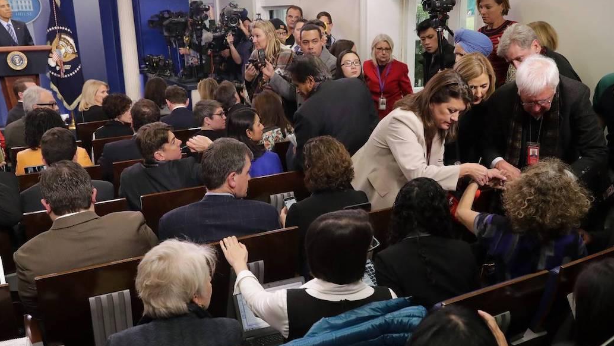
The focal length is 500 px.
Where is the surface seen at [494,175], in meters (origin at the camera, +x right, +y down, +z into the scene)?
(0.92, 0.01, 2.44)

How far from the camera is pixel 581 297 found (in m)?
1.46

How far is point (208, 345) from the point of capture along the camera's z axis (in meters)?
1.44

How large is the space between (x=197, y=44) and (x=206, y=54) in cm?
80

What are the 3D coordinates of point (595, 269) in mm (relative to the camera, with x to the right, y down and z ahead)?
(843, 280, 1467)

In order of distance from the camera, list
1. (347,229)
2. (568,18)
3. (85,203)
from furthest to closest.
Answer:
(568,18)
(85,203)
(347,229)

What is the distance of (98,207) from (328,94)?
1586 mm

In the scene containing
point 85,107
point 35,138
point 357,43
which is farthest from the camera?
point 357,43

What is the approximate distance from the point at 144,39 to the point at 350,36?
19.3 feet

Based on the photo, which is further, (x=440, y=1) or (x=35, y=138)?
(x=440, y=1)

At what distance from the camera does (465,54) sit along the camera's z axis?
130 inches

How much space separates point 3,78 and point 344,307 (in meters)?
8.89

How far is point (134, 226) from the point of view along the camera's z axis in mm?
2227

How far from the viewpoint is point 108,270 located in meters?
1.90

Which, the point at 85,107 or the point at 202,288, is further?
the point at 85,107

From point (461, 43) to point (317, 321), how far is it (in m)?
2.86

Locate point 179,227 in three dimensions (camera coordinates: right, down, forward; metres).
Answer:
(-0.59, 0.25, 2.29)

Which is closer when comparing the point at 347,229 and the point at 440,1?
the point at 347,229

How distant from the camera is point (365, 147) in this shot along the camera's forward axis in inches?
110

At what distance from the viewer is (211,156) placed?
7.99ft

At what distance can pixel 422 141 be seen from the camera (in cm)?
257

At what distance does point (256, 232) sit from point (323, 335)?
1128 mm

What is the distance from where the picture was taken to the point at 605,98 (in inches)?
124
